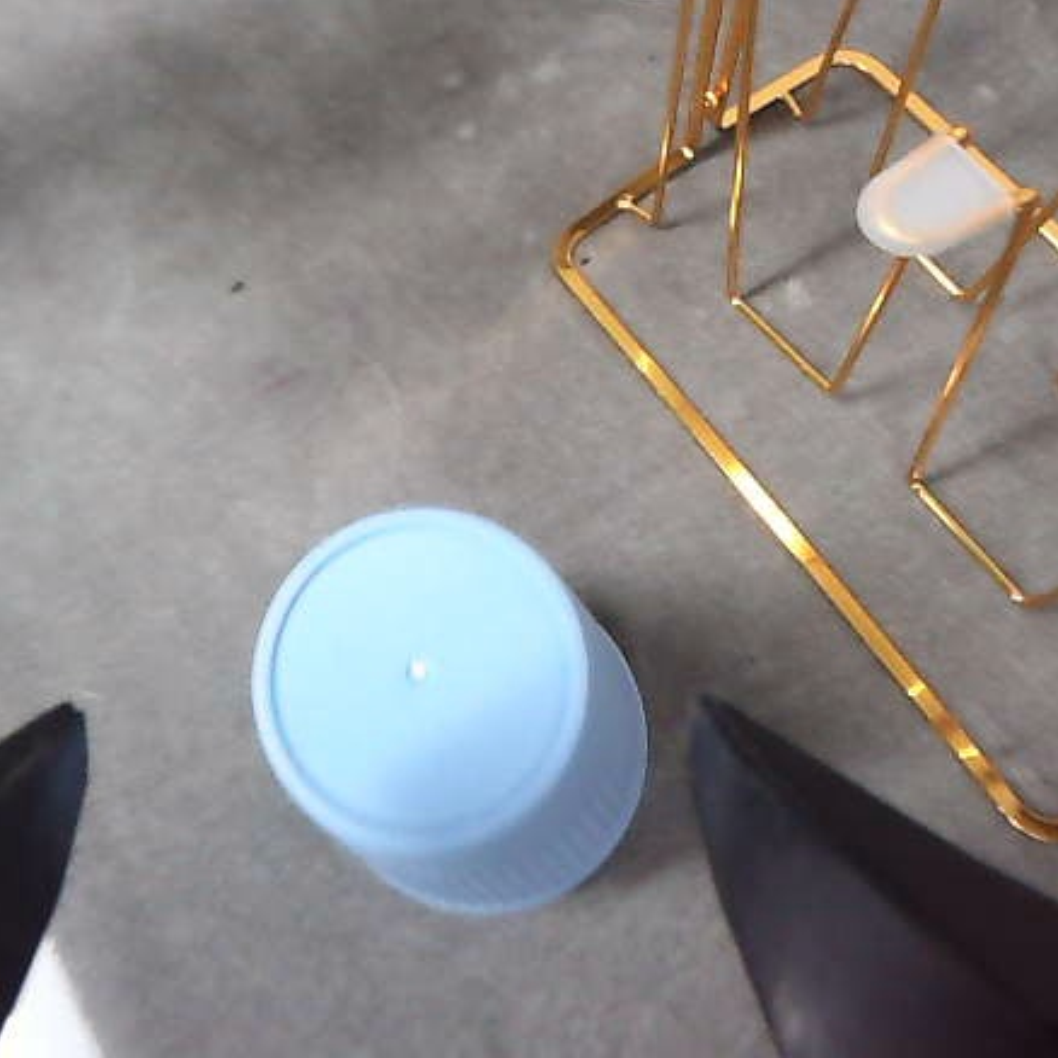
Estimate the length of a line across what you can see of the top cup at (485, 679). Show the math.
Real size ≈ 5.5 cm
Endpoints: (331, 834), (572, 593)
Apparent size = √((572 - 331)² + (834 - 593)²) = 341 px
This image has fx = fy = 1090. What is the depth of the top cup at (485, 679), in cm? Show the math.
Distance from the camera = focal length · real size / apparent size = 1090 · 5.5 / 341 = 17.6 cm
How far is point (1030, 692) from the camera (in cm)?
29.7
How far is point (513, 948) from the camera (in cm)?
29.9
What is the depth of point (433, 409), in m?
0.36
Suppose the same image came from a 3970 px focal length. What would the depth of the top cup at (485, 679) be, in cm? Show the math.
Distance from the camera = focal length · real size / apparent size = 3970 · 5.5 / 341 = 64.0 cm
